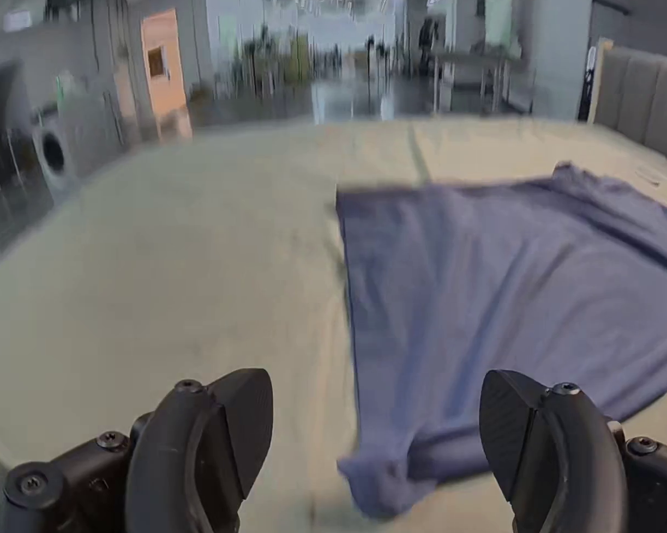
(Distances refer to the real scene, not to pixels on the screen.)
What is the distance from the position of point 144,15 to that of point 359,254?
7.987 meters

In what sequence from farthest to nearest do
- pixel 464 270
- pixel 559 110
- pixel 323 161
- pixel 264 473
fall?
pixel 559 110
pixel 323 161
pixel 464 270
pixel 264 473

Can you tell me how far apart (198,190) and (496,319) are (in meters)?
0.601

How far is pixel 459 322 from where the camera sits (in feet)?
0.920

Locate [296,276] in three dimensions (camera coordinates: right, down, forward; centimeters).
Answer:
(-4.4, 1.2, 36.7)

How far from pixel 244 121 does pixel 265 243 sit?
13.263 feet

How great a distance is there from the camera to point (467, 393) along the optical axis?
22.3 centimetres

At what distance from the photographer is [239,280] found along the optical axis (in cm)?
37.3

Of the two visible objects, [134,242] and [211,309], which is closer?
[211,309]

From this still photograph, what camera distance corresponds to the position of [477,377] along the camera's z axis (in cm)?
23.1

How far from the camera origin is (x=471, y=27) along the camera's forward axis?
406.9cm

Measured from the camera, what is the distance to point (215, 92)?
5693 mm

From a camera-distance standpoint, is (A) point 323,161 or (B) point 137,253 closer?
(B) point 137,253

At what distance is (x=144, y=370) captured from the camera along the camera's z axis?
0.915ft

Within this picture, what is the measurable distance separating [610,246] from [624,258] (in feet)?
0.099

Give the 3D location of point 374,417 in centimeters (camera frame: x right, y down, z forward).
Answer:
(2.9, 11.8, 22.5)

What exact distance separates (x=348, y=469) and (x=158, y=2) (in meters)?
8.129

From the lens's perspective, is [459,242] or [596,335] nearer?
[596,335]

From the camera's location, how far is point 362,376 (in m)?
0.255

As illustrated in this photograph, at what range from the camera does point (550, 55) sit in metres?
2.175

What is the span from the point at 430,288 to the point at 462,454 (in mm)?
179

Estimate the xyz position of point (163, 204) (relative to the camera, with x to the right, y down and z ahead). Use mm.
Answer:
(-360, -121, 589)

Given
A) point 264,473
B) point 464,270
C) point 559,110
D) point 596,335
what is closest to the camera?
point 264,473
